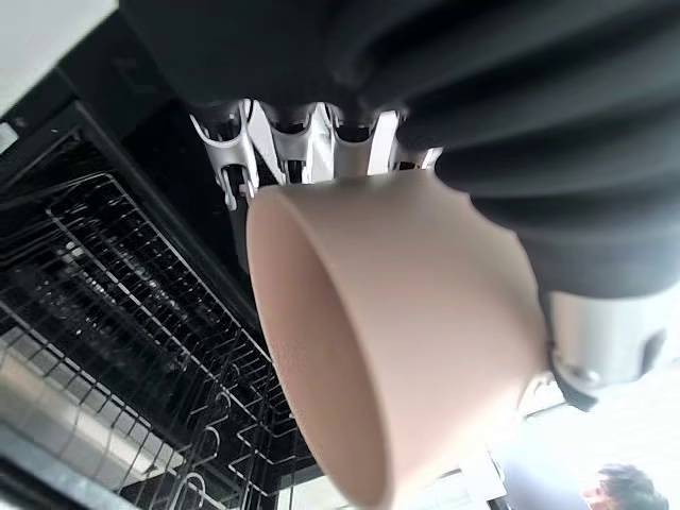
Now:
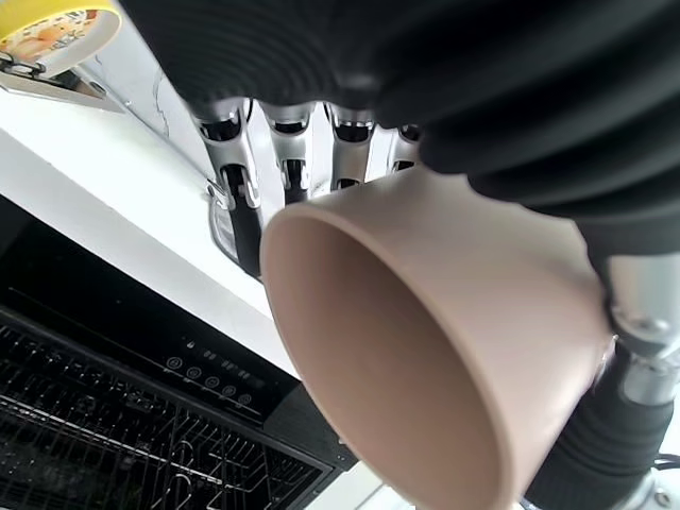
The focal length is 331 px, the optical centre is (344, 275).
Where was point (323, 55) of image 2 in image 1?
on the gripper
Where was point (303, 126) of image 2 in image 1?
on the gripper
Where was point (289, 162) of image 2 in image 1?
on the gripper
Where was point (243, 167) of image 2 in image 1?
on the gripper
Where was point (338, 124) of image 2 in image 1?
on the gripper
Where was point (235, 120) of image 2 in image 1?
on the gripper
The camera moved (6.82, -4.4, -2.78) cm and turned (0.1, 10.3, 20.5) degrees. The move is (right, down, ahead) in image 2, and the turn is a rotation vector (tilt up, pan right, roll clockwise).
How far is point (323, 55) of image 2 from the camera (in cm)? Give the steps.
Match in image 1: it moves with the camera, so can't triangulate
Depth by eye ≈ 6.0 cm
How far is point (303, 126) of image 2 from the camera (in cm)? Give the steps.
Match in image 1: it moves with the camera, so can't triangulate
Depth by eye ≈ 13.2 cm
